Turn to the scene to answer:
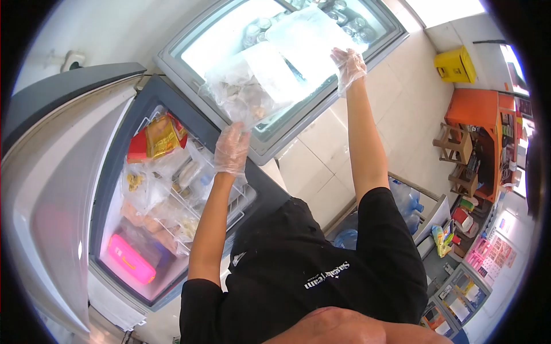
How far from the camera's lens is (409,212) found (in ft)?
3.448

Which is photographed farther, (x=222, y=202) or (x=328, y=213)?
(x=328, y=213)

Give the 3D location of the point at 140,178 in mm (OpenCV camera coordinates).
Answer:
(-516, 14, 570)

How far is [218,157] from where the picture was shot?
1.382ft

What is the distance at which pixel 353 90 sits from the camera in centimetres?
36.3

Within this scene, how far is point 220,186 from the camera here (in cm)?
40.5

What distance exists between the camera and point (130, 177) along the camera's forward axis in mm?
565

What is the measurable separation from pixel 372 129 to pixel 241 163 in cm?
31.7

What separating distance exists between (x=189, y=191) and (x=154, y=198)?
20.2 cm

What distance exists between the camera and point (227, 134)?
401mm

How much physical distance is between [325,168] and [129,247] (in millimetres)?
1728

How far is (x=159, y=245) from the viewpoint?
1.093 meters

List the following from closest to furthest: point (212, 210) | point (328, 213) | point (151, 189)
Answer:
point (212, 210) → point (151, 189) → point (328, 213)

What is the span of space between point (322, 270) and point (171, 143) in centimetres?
54.1

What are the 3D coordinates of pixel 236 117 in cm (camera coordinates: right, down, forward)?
(-8.3, -14.1, 41.4)

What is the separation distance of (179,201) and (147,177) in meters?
0.174

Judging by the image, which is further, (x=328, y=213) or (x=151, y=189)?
(x=328, y=213)

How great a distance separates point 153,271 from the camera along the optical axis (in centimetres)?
95.9

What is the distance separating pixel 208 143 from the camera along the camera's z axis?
0.568 meters

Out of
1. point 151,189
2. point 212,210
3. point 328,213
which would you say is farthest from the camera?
point 328,213

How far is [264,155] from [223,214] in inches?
8.66

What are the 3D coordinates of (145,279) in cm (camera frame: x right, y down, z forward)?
(-97.1, 81.7, 93.3)
